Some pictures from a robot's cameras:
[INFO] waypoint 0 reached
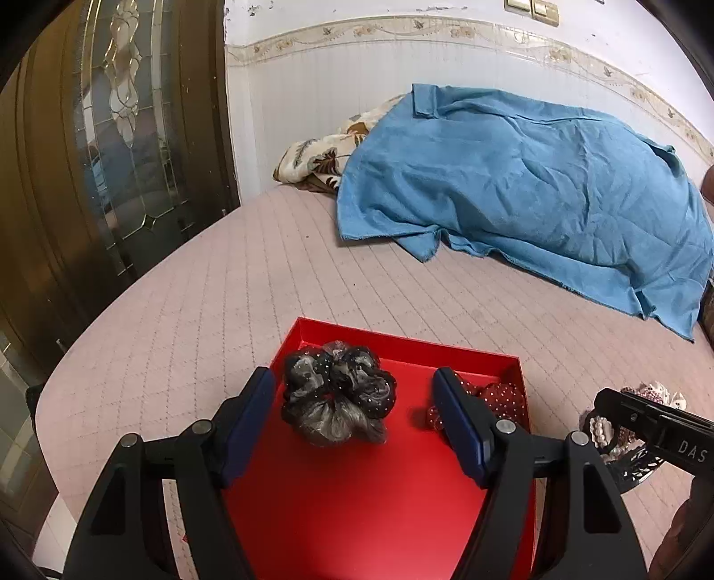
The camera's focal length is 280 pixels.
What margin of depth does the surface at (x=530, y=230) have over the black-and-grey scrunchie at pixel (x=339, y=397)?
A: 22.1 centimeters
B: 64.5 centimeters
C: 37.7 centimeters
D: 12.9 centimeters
A
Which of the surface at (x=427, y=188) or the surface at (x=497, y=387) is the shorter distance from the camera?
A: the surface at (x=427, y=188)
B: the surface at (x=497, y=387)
B
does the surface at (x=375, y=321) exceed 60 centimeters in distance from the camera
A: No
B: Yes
A
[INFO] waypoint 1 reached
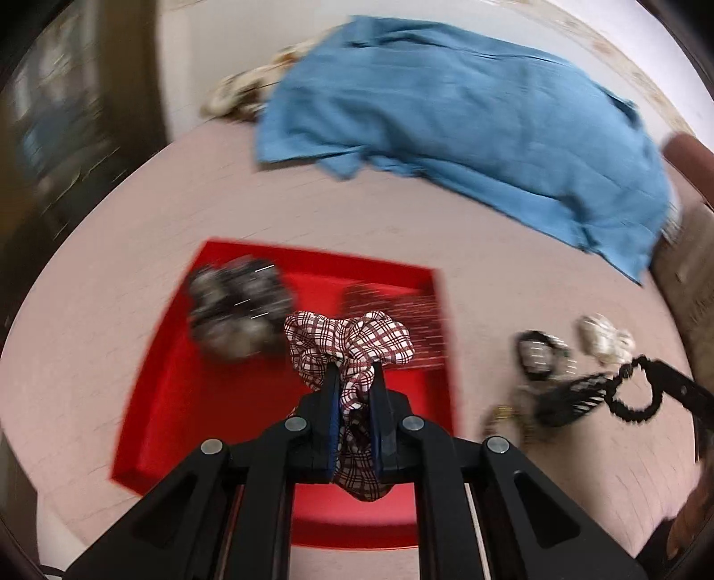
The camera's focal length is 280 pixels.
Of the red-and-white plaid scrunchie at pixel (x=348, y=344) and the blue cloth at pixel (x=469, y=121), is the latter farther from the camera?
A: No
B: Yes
B
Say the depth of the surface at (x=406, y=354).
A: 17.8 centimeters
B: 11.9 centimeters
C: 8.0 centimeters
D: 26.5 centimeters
B
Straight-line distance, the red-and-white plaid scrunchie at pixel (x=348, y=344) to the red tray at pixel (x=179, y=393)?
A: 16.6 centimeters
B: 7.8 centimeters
A
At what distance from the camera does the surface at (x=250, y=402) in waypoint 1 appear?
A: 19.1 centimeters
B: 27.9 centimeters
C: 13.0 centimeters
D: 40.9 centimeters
A
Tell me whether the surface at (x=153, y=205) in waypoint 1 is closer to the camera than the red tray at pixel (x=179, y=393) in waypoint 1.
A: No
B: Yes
A
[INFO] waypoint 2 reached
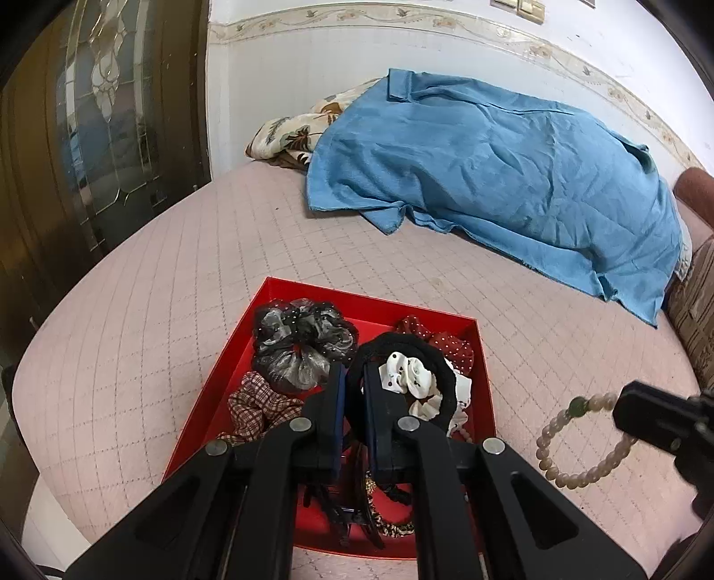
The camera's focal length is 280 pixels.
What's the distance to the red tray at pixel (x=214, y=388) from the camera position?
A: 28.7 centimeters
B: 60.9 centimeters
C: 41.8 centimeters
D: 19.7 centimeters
D
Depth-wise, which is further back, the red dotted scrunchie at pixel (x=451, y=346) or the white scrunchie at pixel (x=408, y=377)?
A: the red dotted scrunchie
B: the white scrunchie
A
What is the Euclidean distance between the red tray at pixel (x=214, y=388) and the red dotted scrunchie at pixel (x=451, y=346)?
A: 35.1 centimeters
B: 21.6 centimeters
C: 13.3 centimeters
B
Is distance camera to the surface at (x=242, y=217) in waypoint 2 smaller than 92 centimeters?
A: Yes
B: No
A
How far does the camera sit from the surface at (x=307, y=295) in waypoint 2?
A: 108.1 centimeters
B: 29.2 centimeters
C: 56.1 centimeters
B
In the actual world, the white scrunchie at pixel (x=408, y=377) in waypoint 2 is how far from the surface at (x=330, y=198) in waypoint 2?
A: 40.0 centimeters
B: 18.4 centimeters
A
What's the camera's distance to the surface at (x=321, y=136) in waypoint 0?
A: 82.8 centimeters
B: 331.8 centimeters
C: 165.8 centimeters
A
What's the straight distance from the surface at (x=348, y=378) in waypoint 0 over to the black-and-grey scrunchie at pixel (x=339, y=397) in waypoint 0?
1.7 centimeters.
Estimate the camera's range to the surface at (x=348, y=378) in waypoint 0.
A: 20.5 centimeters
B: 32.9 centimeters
A
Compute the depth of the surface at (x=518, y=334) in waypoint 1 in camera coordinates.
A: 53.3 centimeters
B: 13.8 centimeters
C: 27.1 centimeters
C
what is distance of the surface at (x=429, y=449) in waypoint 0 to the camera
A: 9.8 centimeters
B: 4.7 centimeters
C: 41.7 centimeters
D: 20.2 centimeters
D
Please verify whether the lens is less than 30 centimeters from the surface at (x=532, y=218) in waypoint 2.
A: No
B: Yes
A
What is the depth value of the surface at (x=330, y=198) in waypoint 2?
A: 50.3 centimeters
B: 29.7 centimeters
A
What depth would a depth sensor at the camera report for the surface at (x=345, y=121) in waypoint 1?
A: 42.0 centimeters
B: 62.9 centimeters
A
